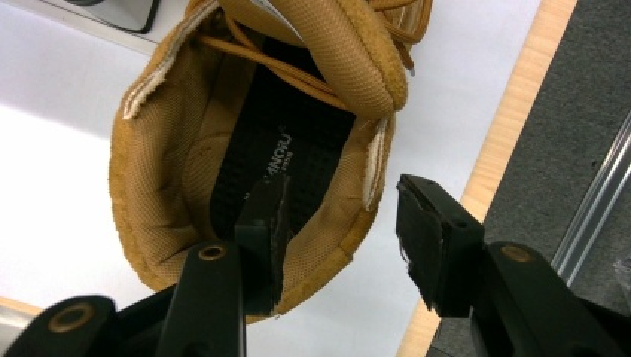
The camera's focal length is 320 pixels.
far object the spot at (29, 177) vs the black insole near (290, 149)	spot at (29, 177)
far object the spot at (134, 124) vs the spot at (423, 106)	spot at (423, 106)
far object the spot at (346, 51) vs the spot at (506, 200)	spot at (506, 200)
far object the spot at (311, 127) vs the spot at (415, 250)	spot at (311, 127)
measured distance the spot at (423, 106) to the black insole near (290, 149) (cm)	11
distance the spot at (415, 250) to the spot at (311, 127) (cm)	13
